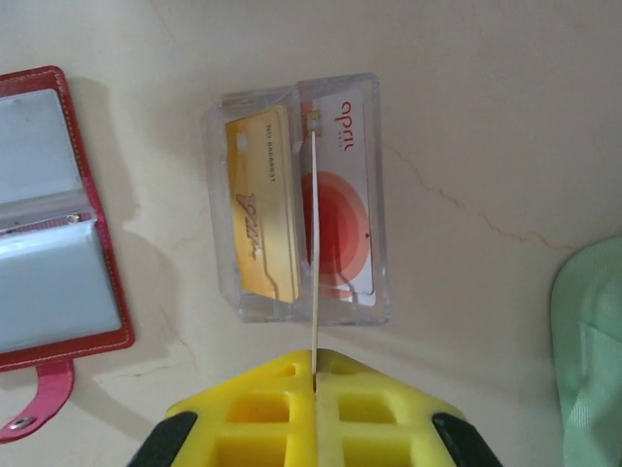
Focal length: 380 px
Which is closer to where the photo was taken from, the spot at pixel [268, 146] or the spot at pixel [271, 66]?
The spot at pixel [268, 146].

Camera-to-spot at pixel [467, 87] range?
Around 20.9 centimeters.

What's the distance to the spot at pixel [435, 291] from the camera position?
Around 22.5 centimeters.

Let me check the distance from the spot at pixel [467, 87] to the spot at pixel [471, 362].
Around 16.2 centimeters.

